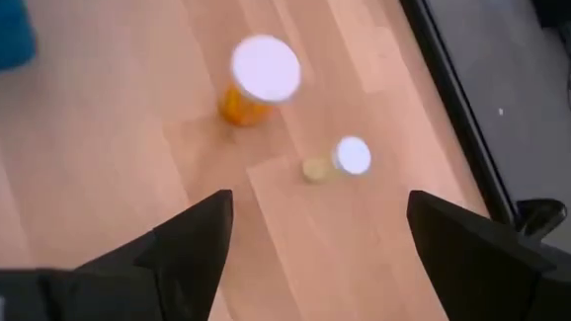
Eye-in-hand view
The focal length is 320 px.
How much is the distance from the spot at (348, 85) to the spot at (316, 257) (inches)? Around 6.9 inches.
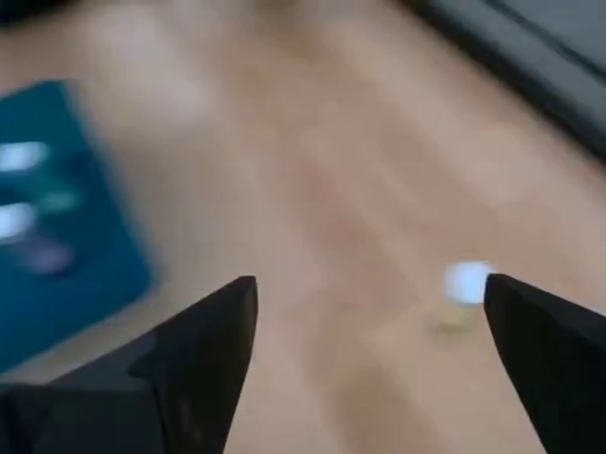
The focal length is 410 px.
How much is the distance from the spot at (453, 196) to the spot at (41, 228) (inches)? Around 12.4 inches.
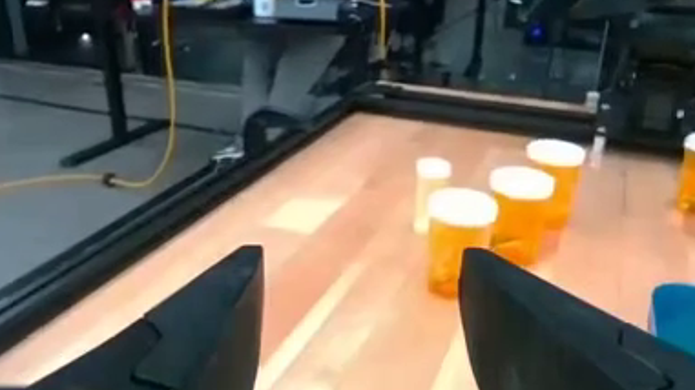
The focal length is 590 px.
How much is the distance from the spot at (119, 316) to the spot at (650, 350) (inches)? Around 14.2 inches.
